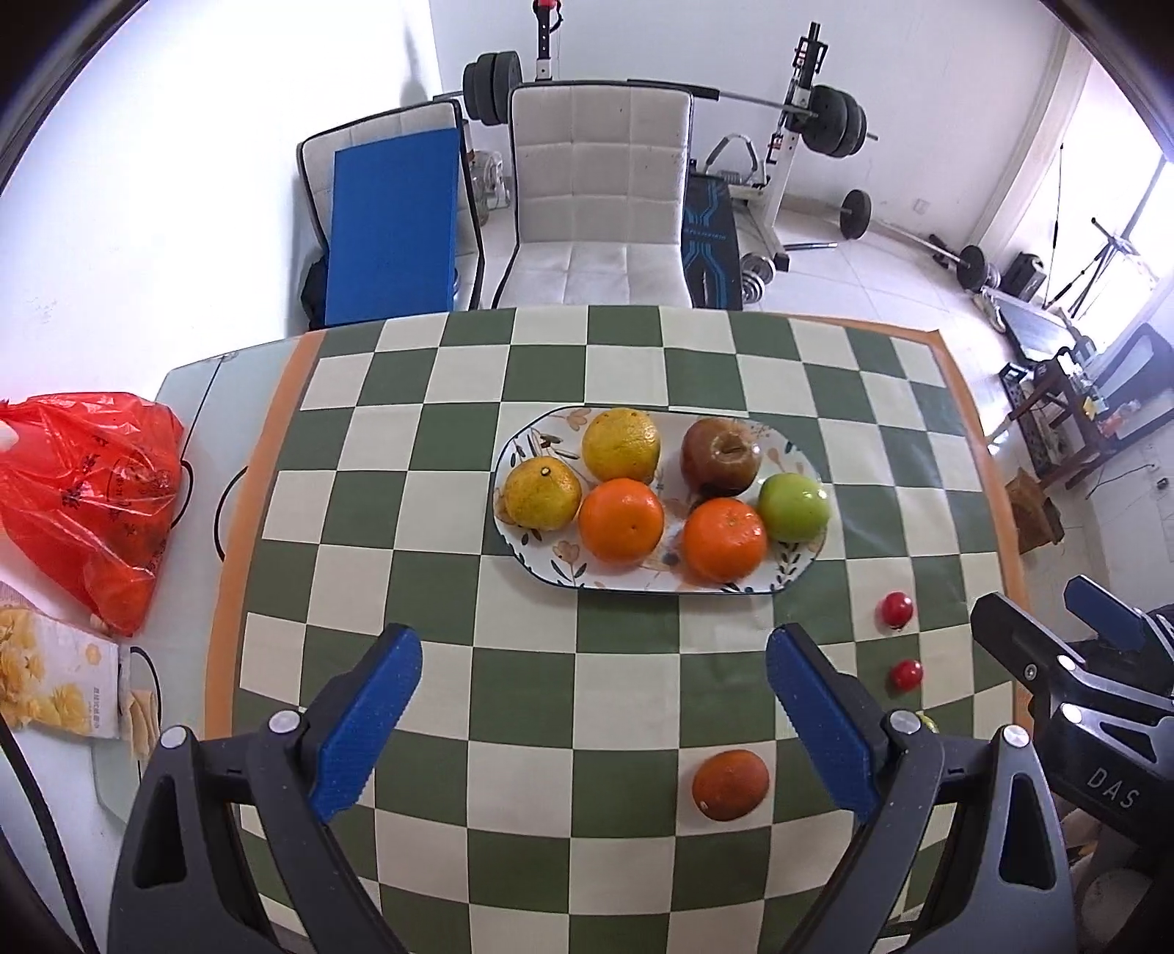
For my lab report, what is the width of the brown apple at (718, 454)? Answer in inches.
2.5in
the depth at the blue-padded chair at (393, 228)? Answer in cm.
74.7cm
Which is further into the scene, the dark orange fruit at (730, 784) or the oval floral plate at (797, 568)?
the oval floral plate
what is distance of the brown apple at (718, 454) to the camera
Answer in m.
0.325m
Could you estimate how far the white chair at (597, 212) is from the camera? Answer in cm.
90.4cm
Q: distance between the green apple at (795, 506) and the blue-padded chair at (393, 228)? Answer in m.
0.909m
